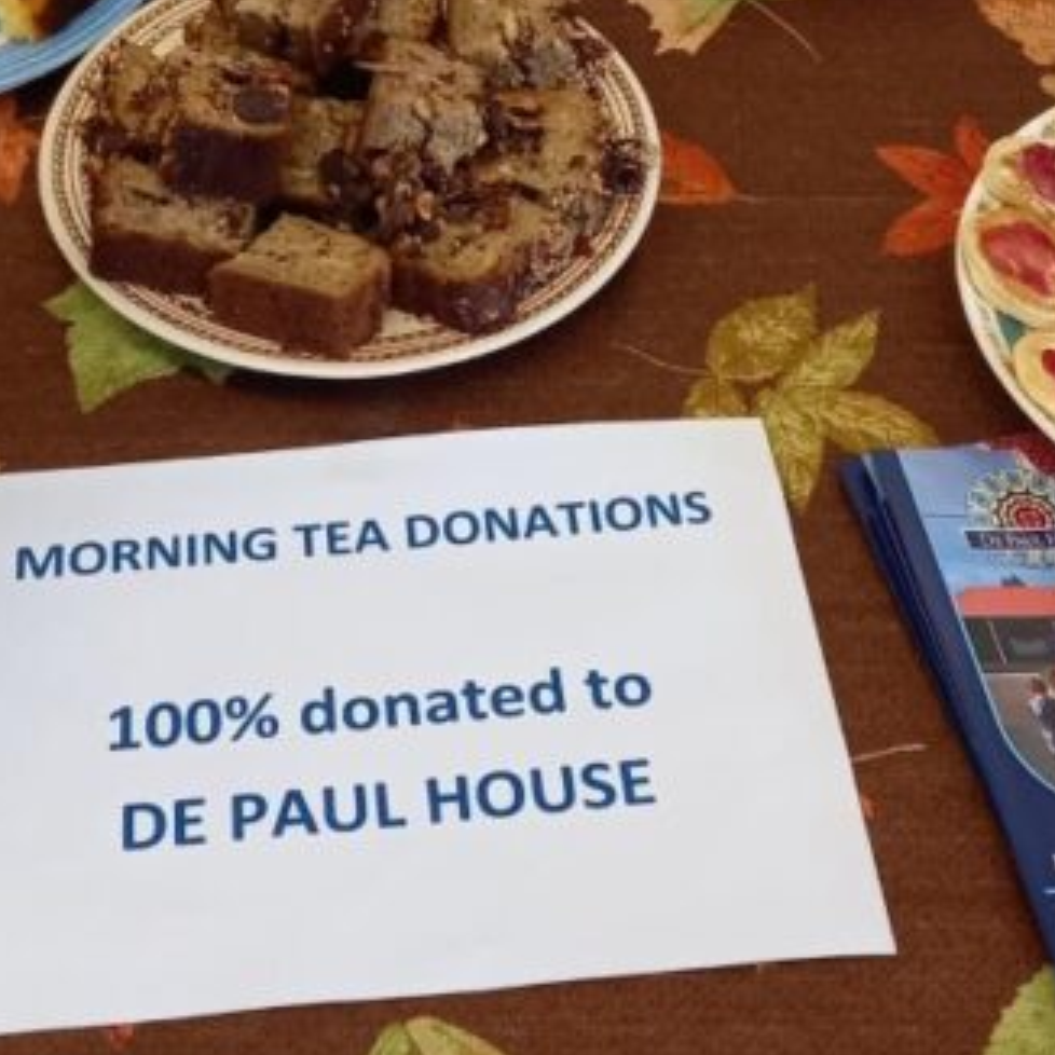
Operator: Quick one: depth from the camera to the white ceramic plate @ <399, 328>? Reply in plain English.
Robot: I'd say 1.15 meters.
